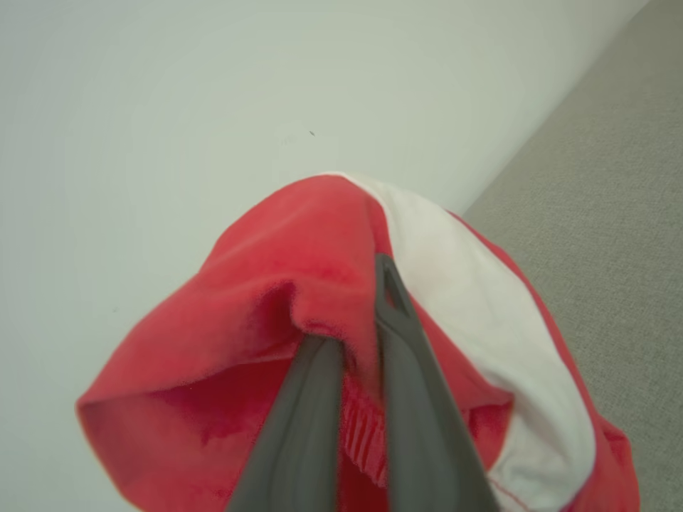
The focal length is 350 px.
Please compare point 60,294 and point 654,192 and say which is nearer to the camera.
point 654,192
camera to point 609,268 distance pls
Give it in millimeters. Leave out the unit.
307
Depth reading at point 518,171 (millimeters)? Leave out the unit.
490
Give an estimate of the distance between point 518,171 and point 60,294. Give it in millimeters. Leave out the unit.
608
